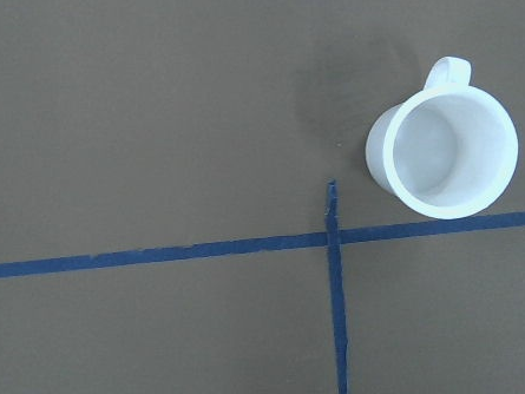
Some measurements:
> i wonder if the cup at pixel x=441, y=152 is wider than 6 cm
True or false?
True
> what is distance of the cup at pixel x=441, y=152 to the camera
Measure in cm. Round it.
37 cm
